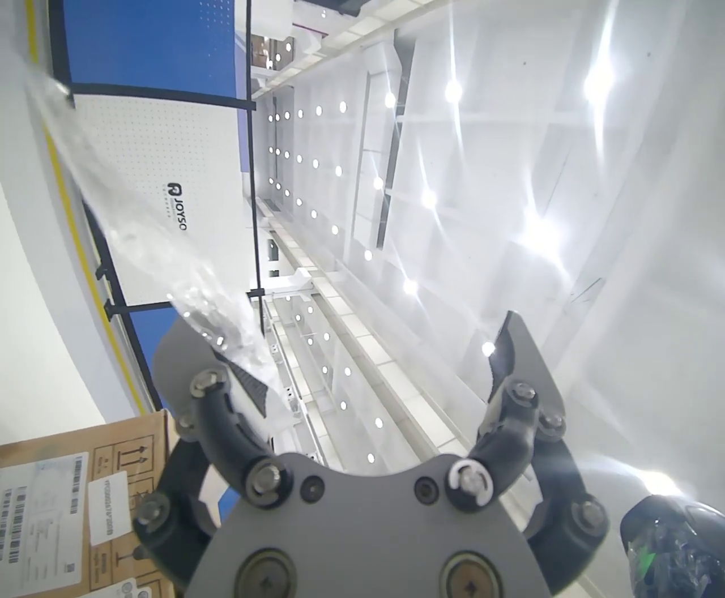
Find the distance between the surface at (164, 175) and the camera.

1.803 m

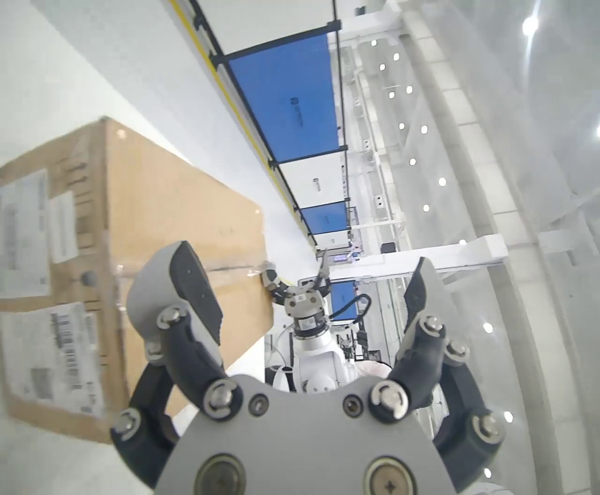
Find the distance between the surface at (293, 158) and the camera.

3.300 m

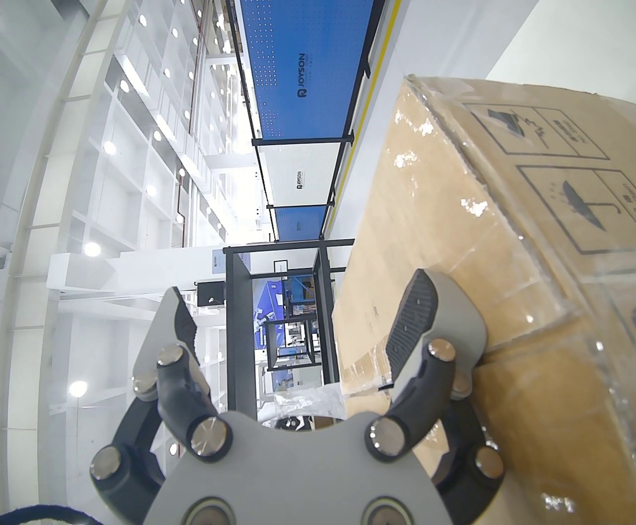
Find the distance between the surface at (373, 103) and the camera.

1.918 m

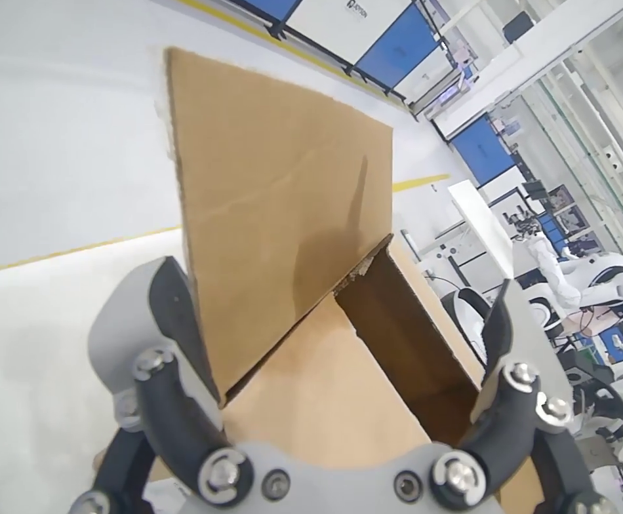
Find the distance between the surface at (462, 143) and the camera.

5.963 m

